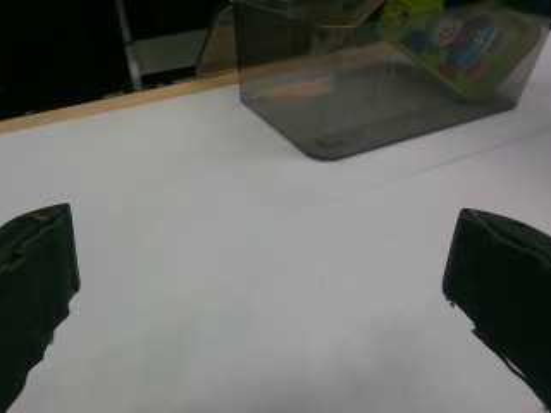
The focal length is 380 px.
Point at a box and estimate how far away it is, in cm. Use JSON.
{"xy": [369, 73], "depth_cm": 25.8}
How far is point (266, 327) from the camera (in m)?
0.181
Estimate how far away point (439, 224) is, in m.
0.229
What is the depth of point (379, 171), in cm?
27.9
